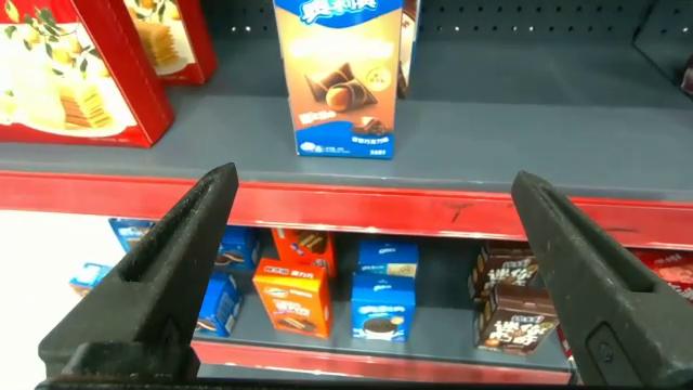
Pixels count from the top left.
<question>gripper aperture needed for the blue biscuit box @ (383, 297)? Give it in centimetres.</question>
<answer>~9.7 centimeters.</answer>
<question>Compute the depth of the blue biscuit box @ (383, 297) in camera coordinates. Give it in centimetres.</question>
<answer>~55.5 centimeters.</answer>
